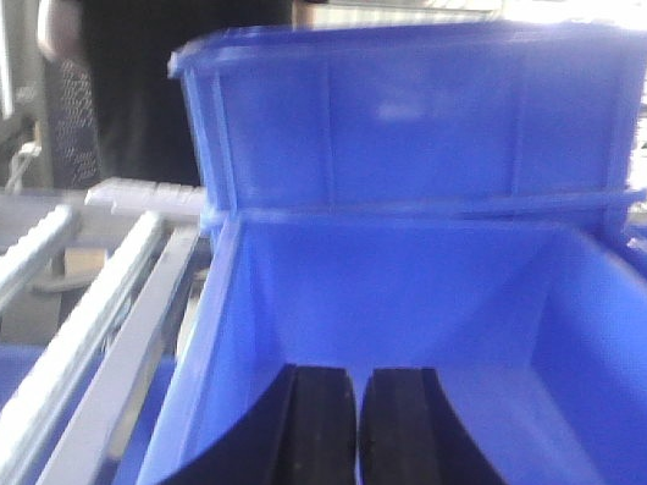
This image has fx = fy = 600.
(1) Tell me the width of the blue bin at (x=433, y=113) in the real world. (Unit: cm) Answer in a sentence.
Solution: From the image, the width of the blue bin at (x=433, y=113) is estimated at 16.6cm.
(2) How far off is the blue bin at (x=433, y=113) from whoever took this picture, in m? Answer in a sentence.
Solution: The camera is separated from the blue bin at (x=433, y=113) by 0.573m.
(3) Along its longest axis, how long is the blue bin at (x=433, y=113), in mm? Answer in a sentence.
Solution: The longest measurement of the blue bin at (x=433, y=113) is around 426mm.
